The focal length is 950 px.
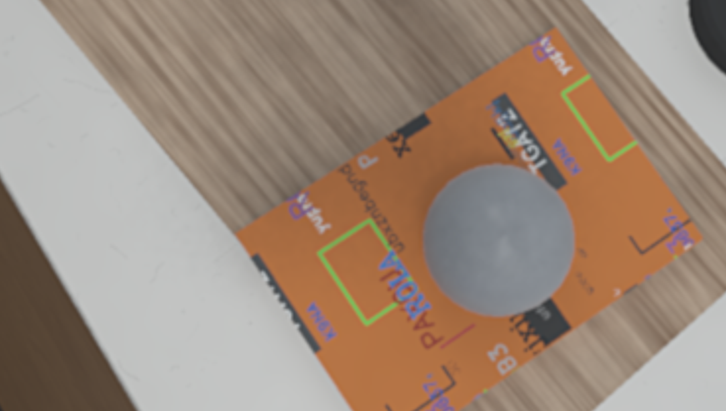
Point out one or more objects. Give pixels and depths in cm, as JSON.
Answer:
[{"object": "book", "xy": [380, 276], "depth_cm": 44.6}, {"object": "ball", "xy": [498, 240], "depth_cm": 38.0}]

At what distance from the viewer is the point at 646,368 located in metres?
0.447

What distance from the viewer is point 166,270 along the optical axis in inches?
18.26

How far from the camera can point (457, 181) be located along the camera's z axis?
15.88 inches

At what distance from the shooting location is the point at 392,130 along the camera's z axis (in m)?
0.468

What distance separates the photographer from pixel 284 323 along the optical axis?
45.8 cm

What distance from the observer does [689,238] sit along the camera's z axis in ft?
1.454
